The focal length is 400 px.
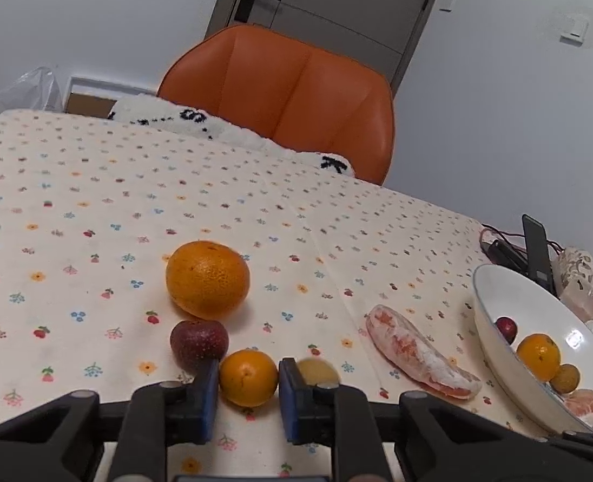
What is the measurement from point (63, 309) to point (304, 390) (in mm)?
128

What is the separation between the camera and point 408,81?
5.569 ft

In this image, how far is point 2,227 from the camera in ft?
0.65

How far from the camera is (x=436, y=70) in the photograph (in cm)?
153.0

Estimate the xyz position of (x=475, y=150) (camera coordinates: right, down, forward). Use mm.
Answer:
(635, -324, 1299)

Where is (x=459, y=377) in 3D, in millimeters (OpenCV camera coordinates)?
(99, 78, 216)

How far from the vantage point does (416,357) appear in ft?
0.72

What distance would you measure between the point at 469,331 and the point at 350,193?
23.2 centimetres

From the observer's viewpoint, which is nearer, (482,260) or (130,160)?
(130,160)

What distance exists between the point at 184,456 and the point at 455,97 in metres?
1.58

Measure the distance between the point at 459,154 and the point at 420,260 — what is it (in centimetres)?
114.4

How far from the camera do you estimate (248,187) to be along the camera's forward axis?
15.06 inches

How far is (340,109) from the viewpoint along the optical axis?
0.78 metres

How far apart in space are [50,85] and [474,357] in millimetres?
1501

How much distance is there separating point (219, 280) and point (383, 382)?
0.11 meters

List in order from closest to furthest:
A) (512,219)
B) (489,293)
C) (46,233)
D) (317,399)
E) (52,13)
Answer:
(317,399), (46,233), (489,293), (512,219), (52,13)

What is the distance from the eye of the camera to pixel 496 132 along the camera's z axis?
1210mm

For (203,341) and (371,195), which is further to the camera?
(371,195)

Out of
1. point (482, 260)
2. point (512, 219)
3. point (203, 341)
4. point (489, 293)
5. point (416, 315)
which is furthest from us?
point (512, 219)

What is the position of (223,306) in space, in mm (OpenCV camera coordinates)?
(-36, 32, 194)

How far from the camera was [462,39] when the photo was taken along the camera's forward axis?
4.563 feet

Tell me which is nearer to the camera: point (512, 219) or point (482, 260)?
point (482, 260)

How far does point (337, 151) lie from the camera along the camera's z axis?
776mm
